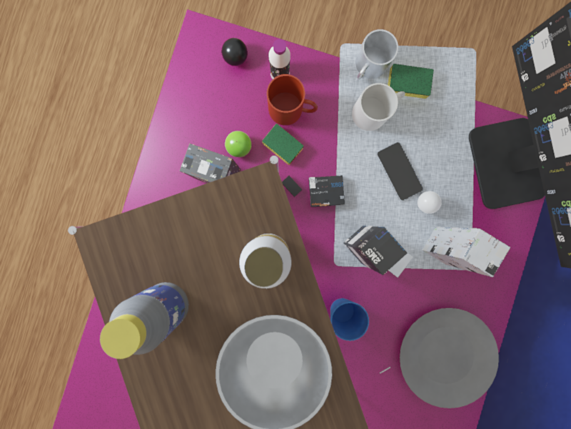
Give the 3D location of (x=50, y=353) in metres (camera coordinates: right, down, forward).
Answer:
(-1.160, 0.685, 1.784)

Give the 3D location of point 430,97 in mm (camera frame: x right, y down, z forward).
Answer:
(385, -310, 960)

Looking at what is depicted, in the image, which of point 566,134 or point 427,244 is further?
point 427,244

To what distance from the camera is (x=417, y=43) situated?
1831 millimetres

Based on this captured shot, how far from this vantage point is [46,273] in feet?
5.88

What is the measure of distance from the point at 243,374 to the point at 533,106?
851 millimetres

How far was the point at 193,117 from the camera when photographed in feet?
3.13

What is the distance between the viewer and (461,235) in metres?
0.80

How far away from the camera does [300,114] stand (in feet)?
3.01

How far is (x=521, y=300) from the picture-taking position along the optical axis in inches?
43.84

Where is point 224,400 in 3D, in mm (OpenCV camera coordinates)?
(-58, 177, 343)

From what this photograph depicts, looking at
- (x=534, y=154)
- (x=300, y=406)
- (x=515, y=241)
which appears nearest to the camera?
(x=300, y=406)

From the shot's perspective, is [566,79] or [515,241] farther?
[515,241]

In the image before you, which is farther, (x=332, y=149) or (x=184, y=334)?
(x=332, y=149)

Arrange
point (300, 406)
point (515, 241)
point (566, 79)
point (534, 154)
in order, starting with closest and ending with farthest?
point (300, 406), point (566, 79), point (534, 154), point (515, 241)

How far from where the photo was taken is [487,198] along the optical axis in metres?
0.95

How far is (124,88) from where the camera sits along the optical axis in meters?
1.81

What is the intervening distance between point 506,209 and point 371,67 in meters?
0.52

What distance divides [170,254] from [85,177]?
1.68 meters

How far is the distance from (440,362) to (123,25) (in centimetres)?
200.8

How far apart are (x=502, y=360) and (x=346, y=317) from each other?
56.6 cm

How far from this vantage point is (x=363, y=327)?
859 mm

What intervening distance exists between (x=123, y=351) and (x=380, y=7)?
2029 millimetres
